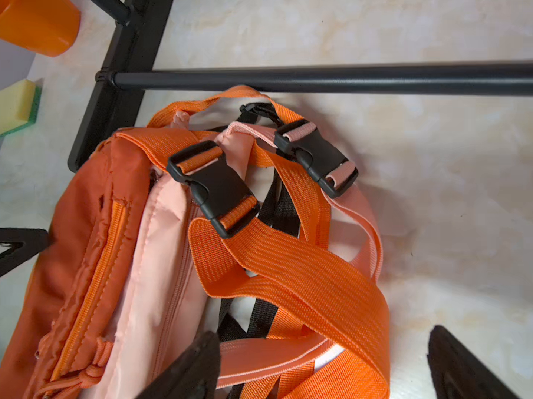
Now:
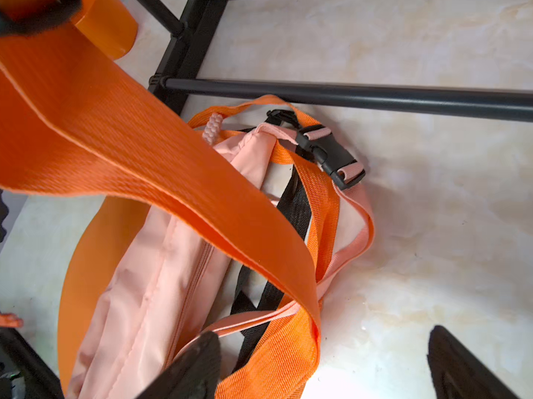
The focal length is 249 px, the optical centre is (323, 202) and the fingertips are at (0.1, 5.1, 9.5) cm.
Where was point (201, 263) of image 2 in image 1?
[177, 291]
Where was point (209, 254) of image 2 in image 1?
[185, 279]
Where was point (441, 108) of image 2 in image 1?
[430, 87]
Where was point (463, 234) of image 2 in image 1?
[461, 227]
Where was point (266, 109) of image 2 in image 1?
[238, 103]
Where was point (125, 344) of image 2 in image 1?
[97, 395]
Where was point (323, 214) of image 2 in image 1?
[314, 222]
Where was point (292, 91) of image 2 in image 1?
[262, 78]
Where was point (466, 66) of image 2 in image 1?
[454, 37]
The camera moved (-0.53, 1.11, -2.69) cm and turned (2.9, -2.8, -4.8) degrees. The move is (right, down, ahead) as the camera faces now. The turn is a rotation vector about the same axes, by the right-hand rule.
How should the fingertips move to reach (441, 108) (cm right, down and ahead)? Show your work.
In image 1: (430, 87)
Lens distortion: small
Corrected for the turn = (430, 87) rotated by (-2.9, 2.8, 4.8) degrees = (451, 109)
Shift in x = 451 - 441 = 10 px
Pixels from centre = 451 - 323 = 128 px
Depth = (focal length × move right - pixels from centre × move ahead) / shift = (249 × (-0.53) - 128 × (-2.69)) / 10 = (-131.97 - (-344.32)) / 10 = 212.35 / 10 = 21.2 cm
Right of the camera ≈ 10.0 cm
Down from the camera ≈ -7.5 cm
Offset = (right, down, depth) - fingertips = (10.0, -7.5, 21.2) - (0.1, 5.1, 9.5) = (9.9, -12.6, 11.7) cm
Between the fingers? no
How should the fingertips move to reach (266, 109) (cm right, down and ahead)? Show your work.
In image 1: (238, 103)
Lens distortion: small
Corrected for the turn = (238, 103) rotated by (-2.9, 2.8, 4.8) degrees = (261, 113)
Shift in x = 261 - 266 = -5 px, too small to triangulate
Estimated depth ≈ 29.9 cm
Right of the camera ≈ -6.9 cm
Down from the camera ≈ -10.5 cm
Offset = (right, down, depth) - fingertips = (-6.9, -10.5, 29.9) - (0.1, 5.1, 9.5) = (-7.0, -15.6, 20.4) cm
Between the fingers? no
